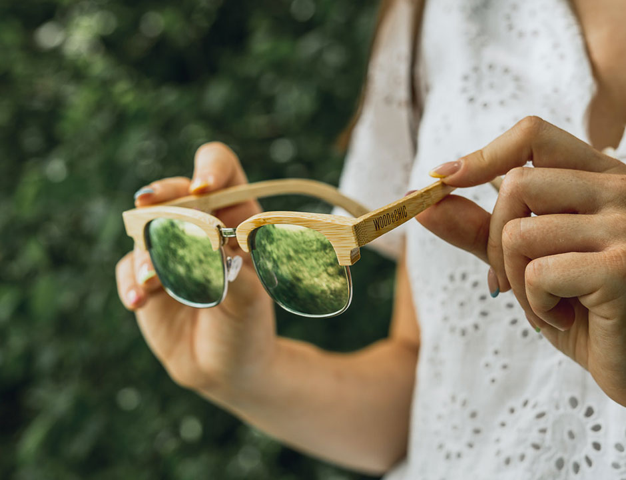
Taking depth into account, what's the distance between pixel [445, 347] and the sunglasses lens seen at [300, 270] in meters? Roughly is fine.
0.14
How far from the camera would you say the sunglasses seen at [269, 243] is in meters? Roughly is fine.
0.45
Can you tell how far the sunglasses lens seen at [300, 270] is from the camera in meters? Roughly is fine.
0.45
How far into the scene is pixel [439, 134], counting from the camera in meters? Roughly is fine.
0.54
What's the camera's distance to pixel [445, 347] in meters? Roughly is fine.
0.54
